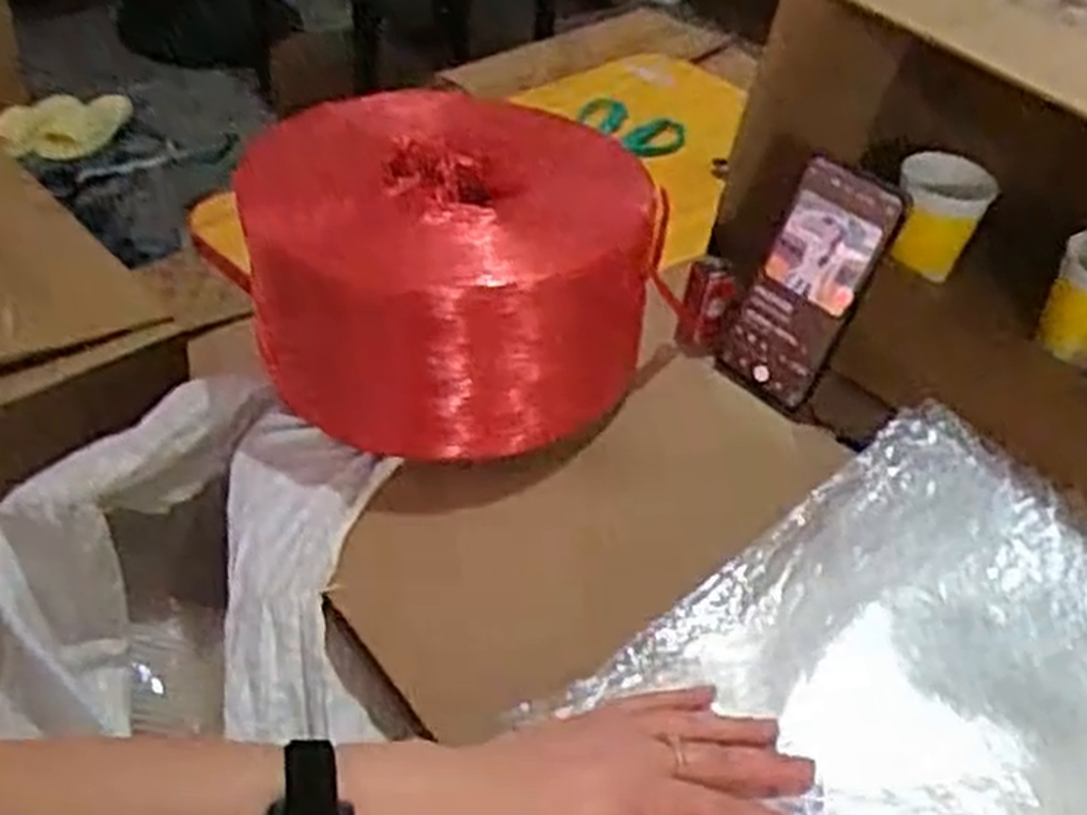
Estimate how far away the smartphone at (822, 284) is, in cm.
75.8
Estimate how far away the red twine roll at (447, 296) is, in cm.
72.7
